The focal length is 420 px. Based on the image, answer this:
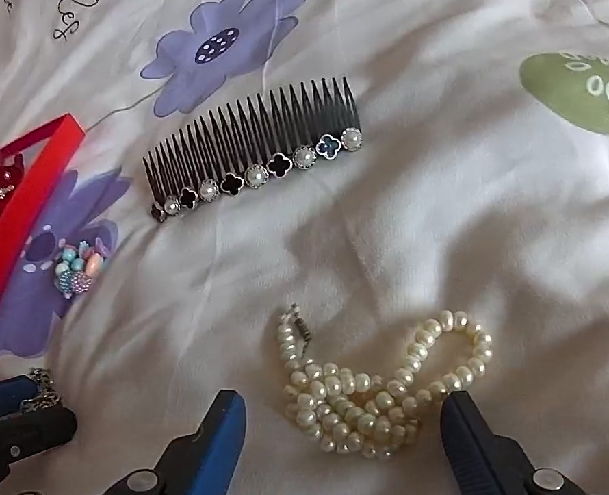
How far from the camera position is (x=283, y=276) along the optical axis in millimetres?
171

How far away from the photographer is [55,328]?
222 mm

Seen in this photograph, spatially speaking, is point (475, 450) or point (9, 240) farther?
point (9, 240)

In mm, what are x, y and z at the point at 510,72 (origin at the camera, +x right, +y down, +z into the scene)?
(101, -91, 181)

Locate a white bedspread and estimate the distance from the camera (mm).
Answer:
(466, 27), 226 mm

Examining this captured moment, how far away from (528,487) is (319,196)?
0.148 m

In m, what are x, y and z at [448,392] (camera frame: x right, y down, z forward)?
(0.041, 0.041, 0.110)

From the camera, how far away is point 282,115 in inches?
8.27

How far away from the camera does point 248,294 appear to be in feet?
0.559

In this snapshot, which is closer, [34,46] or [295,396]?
[295,396]

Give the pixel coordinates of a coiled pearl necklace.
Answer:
(384, 383)

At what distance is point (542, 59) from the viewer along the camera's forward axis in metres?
0.182

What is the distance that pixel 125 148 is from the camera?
318mm

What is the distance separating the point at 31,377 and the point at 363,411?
0.663 ft

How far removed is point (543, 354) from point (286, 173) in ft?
0.466

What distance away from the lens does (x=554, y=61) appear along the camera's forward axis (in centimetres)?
17.8

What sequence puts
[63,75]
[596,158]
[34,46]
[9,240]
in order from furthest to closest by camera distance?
[34,46], [63,75], [9,240], [596,158]

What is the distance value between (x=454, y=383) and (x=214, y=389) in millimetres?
82

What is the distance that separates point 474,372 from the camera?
0.365 ft
